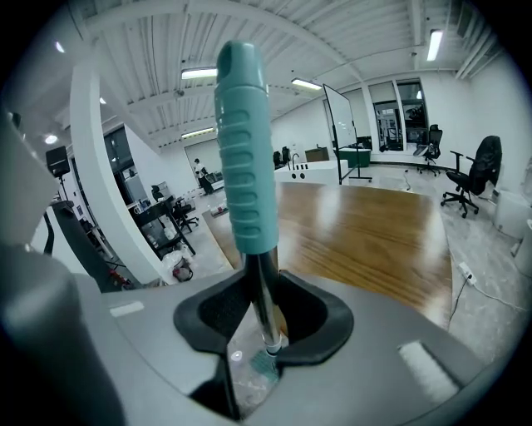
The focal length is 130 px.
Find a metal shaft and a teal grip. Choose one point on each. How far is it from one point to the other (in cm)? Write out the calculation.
Metal shaft: at (261, 268), depth ≈ 8.2 cm
Teal grip: at (241, 95), depth ≈ 5.1 cm
Gap in the image plane ≈ 10.0 cm
Depth gap = 8.2 - 5.1 = 3.1 cm
Straight-line distance = sqrt(gap in the image plane^2 + depth gap^2) = sqrt(10.0^2 + 3.1^2) = 10.5 cm
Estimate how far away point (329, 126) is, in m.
3.910
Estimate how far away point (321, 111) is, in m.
3.781
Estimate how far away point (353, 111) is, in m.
2.964
